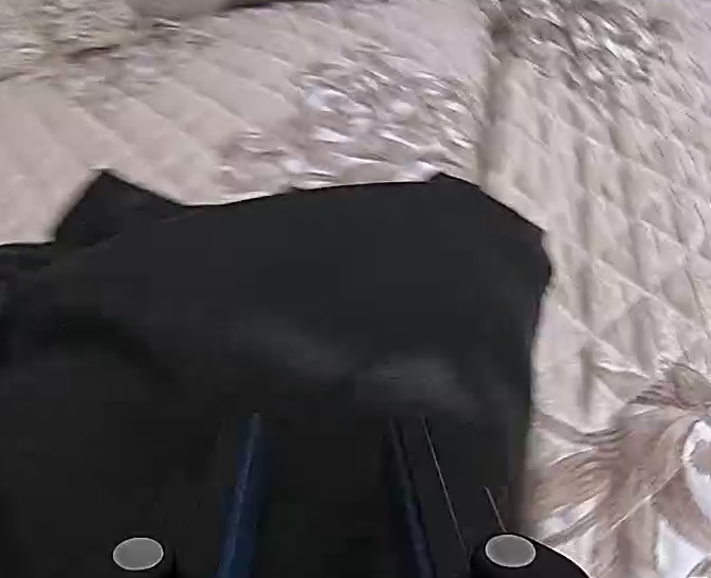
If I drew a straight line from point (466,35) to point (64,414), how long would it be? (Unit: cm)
37.6 cm
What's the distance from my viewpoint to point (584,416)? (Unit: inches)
7.9 in
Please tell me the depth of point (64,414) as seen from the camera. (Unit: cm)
16.0 cm
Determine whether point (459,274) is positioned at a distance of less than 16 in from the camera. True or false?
true
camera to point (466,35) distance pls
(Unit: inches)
16.9 in
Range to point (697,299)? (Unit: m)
0.222 m
